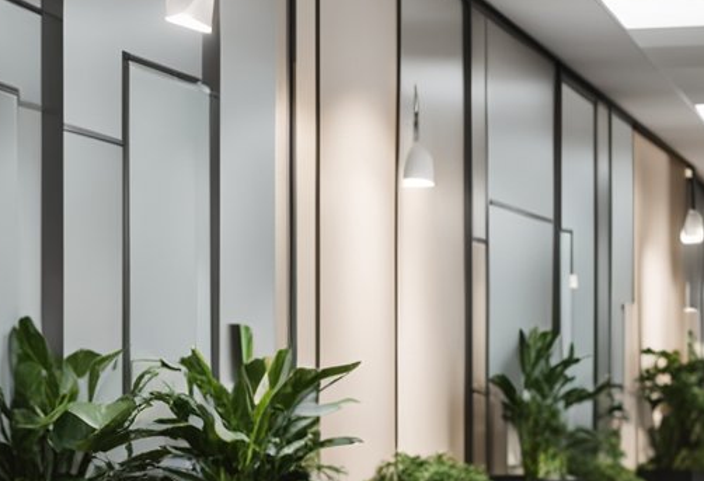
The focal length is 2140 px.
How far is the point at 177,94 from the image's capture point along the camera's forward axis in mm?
8747

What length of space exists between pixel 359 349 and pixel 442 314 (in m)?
1.89

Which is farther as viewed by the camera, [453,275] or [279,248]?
[453,275]

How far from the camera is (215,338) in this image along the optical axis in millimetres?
9093

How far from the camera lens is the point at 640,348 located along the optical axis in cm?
2054

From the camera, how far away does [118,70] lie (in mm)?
8301

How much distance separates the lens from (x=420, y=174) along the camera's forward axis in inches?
452

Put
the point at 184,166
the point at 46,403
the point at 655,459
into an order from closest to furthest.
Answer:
the point at 46,403 < the point at 184,166 < the point at 655,459

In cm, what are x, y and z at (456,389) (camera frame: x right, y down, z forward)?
(66, 94, 1362)

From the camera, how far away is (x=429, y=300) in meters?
13.0

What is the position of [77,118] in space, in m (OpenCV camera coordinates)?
(-1.01, -0.45, 7.90)

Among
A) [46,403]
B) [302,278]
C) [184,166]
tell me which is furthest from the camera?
[302,278]

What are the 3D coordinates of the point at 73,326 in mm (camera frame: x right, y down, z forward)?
(-1012, 310, 7763)

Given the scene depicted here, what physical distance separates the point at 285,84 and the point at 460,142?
12.0ft

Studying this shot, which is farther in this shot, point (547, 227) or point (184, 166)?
point (547, 227)

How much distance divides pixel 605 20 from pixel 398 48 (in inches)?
121

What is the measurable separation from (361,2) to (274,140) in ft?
6.42

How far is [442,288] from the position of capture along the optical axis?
1330 cm

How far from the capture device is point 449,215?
1352 centimetres

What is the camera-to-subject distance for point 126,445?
742 centimetres

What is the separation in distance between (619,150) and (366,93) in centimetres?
830

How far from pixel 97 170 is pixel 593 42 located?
8.58 meters
